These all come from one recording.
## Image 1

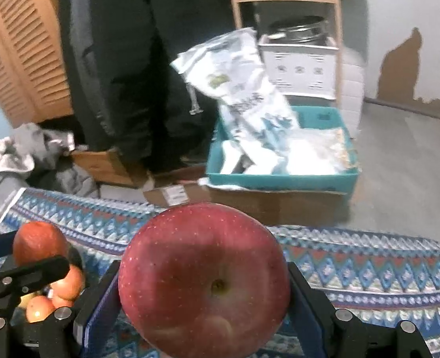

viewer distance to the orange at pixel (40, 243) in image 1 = 0.13 metres
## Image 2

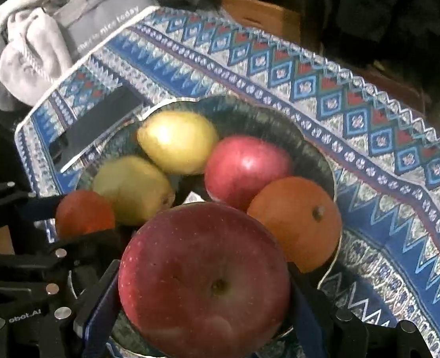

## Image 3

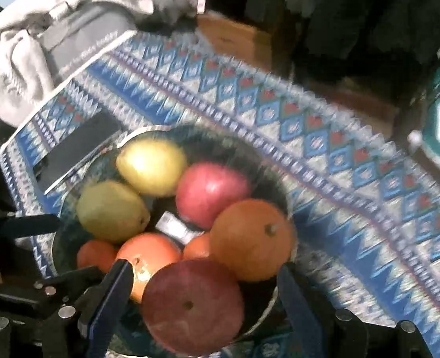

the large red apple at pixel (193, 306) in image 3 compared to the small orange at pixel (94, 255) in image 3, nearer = The large red apple
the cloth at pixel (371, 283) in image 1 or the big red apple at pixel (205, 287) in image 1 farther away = The cloth
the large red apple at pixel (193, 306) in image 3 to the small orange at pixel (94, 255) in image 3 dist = 0.12 metres
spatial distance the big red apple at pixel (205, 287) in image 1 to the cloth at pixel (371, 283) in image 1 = 0.36 metres
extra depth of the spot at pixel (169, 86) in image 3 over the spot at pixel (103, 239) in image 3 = 0.14 metres
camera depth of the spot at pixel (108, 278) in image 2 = 0.09 metres
